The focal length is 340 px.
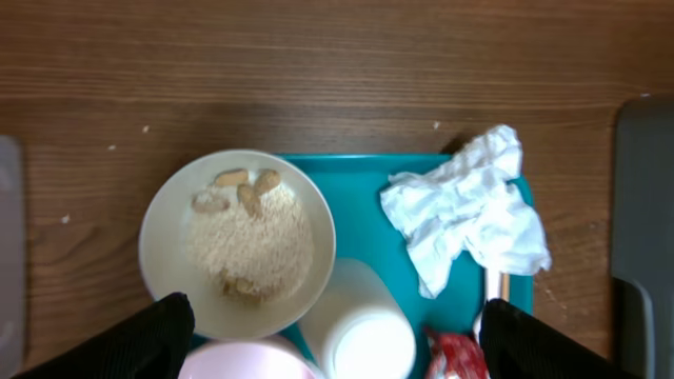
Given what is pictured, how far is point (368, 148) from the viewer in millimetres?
280

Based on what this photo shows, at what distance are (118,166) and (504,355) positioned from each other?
26.2 centimetres

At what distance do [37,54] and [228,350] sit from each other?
236 mm

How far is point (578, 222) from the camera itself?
0.324m

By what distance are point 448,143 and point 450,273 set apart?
112 millimetres

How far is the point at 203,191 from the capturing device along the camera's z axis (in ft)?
0.796

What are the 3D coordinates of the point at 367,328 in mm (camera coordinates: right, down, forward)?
(16, 78, 192)

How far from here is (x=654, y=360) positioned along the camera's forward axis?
0.301 meters

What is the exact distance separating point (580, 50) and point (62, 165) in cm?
44.2

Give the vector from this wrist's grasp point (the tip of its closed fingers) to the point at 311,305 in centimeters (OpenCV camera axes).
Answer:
(-1.7, 4.2, 12.9)

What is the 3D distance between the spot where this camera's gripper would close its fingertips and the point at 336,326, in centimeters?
10.6

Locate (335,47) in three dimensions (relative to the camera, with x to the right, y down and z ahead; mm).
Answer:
(-2, -113, 271)

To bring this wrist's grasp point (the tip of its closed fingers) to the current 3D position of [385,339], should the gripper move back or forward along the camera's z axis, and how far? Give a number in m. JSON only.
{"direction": "forward", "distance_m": 0.100}

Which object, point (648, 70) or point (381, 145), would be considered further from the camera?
point (648, 70)

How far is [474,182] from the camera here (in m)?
0.252

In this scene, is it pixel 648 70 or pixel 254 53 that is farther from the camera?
pixel 648 70

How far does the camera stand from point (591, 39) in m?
0.318

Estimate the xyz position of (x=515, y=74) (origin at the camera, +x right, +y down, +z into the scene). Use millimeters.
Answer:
(159, -104, 304)

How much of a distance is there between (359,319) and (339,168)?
120 millimetres

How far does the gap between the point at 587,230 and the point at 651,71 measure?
17.0 cm

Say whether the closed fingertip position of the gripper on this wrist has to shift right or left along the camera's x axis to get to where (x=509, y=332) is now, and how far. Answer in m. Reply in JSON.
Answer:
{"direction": "right", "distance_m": 0.042}

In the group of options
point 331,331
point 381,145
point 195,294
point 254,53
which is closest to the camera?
point 331,331

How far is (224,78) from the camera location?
10.06 inches

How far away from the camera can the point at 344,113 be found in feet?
0.902

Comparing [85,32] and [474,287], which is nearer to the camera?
[85,32]

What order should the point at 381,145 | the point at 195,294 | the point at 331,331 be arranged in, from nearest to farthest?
the point at 331,331, the point at 195,294, the point at 381,145

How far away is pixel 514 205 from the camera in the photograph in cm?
27.5
